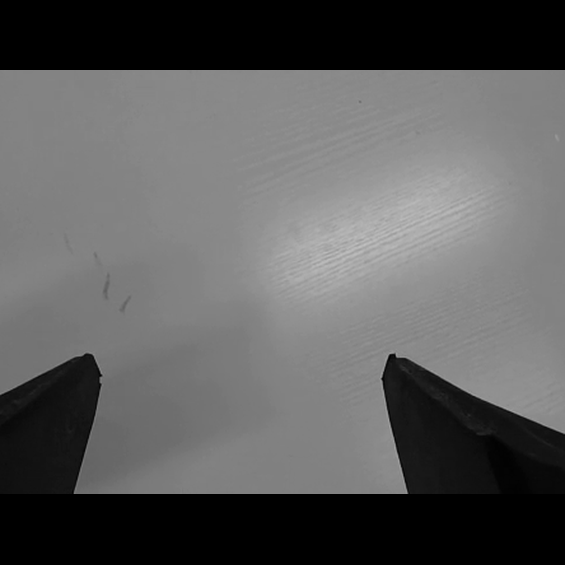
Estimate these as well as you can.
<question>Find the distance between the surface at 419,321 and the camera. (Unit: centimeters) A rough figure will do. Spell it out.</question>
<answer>Thirty-seven centimetres.</answer>
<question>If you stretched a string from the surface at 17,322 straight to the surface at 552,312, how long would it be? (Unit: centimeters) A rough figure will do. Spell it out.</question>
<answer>Thirty-nine centimetres.</answer>
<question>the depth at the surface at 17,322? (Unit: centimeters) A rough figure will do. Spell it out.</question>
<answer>Thirty-three centimetres.</answer>
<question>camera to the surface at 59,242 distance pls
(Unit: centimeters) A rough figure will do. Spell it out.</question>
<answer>Thirty-four centimetres.</answer>
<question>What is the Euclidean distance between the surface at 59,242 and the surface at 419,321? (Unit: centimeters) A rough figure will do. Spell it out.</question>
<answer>Twenty-six centimetres.</answer>
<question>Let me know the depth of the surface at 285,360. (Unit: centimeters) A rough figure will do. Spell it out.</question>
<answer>Thirty-six centimetres.</answer>
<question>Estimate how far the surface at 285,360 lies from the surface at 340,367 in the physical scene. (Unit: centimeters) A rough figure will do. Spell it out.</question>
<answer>Four centimetres.</answer>
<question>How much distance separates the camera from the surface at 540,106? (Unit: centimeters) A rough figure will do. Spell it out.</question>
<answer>Thirty-seven centimetres.</answer>
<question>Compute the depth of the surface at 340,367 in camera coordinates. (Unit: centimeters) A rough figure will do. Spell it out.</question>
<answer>Thirty-six centimetres.</answer>
